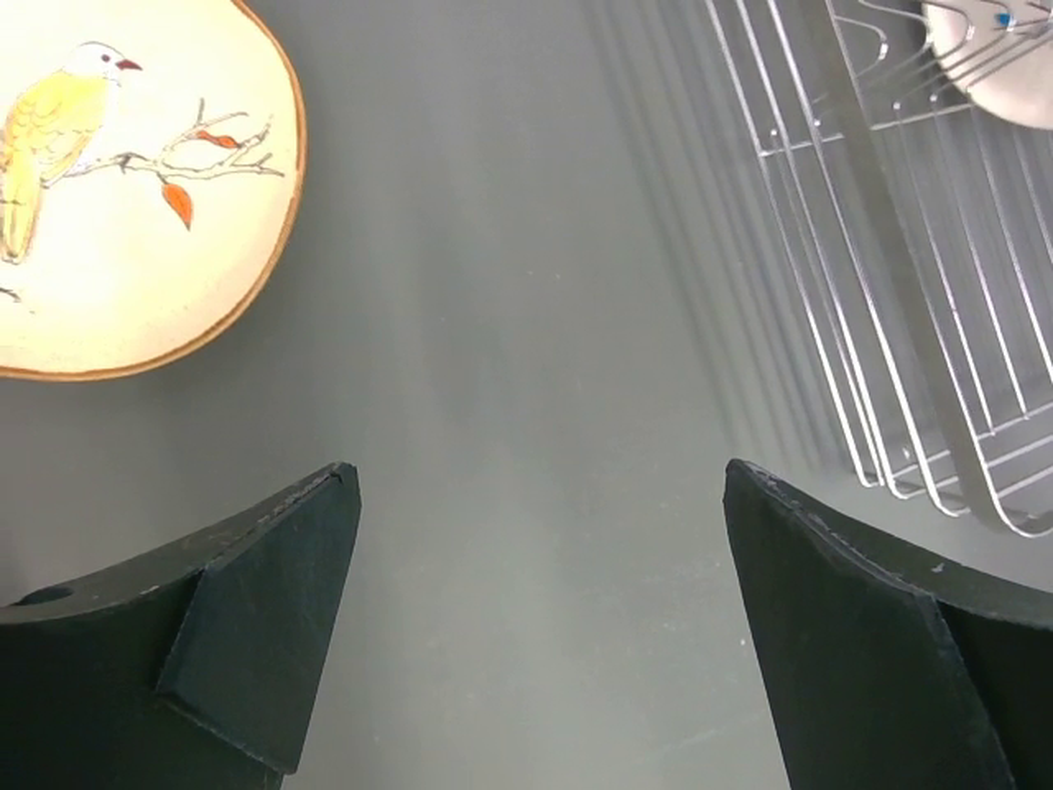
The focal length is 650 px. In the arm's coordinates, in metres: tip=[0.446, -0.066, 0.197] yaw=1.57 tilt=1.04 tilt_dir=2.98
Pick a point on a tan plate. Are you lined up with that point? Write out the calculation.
Tan plate: pixel (155, 130)
Spot straight below the gripper: (450, 484)
Error right in the picture ≈ -0.137 m
Error up in the picture ≈ 0.156 m
Picture right, in the arm's axes = (cos(yaw), sin(yaw)) = (cos(1.57), sin(1.57)) = (0.001, 1.000)
Picture up, in the arm's axes = (-sin(yaw), cos(yaw)) = (-1.000, 0.001)
Move = error right × picture right + error up × picture up = -0.137 × (0.001, 1.000) + 0.156 × (-1.000, 0.001) = (-0.156, -0.137) m
New position = tip + move = (0.446, -0.066) + (-0.156, -0.137) = (0.290, -0.203) m
Length of the move = √((-0.156)² + (-0.137)²) = 0.208 m
Lined up (within 0.02 m)? 0.208 ≥ 0.02, so no
